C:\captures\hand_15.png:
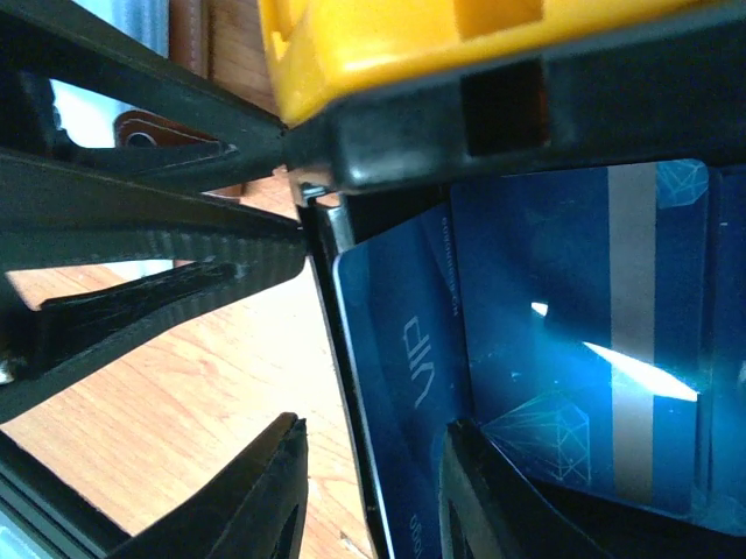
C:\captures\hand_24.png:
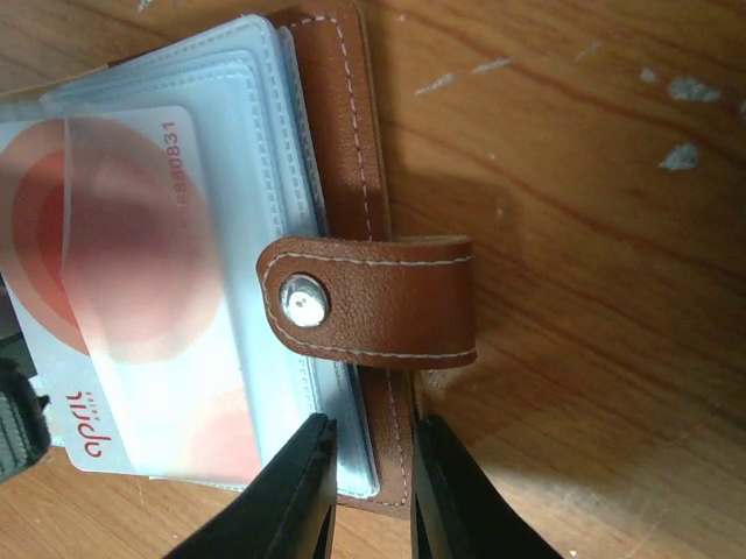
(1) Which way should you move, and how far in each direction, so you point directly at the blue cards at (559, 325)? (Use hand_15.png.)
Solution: Right: 4.3 cm; up: 1.3 cm
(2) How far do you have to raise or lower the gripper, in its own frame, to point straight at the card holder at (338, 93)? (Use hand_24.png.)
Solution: Up: 6.5 cm
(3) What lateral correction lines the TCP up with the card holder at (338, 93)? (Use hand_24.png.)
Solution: Left: 0.7 cm
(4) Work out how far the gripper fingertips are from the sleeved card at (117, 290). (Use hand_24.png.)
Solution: 6.2 cm
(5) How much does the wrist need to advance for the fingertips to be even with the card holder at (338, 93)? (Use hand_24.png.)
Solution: 1.2 cm
